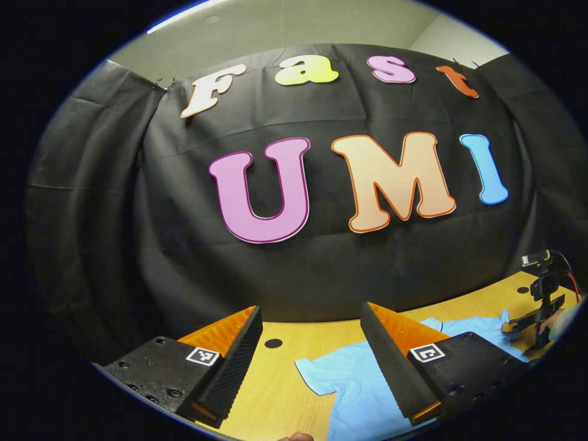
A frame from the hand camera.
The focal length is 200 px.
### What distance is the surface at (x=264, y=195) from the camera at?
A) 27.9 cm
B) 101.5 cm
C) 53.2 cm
C

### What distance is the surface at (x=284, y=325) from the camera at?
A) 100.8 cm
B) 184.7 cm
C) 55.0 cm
C

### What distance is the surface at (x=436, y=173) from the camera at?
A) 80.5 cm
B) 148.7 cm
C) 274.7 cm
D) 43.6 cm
D

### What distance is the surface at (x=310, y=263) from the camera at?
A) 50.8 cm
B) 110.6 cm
A

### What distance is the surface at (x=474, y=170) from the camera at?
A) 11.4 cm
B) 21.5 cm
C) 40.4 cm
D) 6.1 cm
C

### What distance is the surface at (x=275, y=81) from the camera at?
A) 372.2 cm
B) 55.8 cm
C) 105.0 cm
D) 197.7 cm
B

